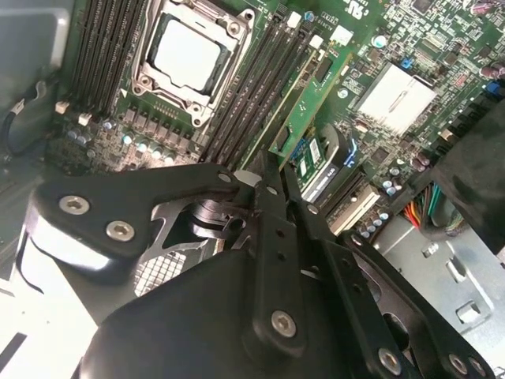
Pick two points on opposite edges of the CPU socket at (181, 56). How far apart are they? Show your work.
Actual size ≈ 7.7 cm
Edge pixels: (140, 46), (236, 71)
Size in the image = √((236 - 140)² + (71 - 46)²) = 99 px
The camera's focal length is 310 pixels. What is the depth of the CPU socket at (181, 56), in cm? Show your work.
Distance = focal length · actual size / size in the image = 310 · 7.7 / 99 = 24.1 cm
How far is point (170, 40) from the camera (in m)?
0.235
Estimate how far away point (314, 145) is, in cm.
23.7
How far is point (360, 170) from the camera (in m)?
0.280
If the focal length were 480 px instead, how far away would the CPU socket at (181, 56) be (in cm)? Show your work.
Distance = focal length · actual size / size in the image = 480 · 7.7 / 99 = 37.3 cm
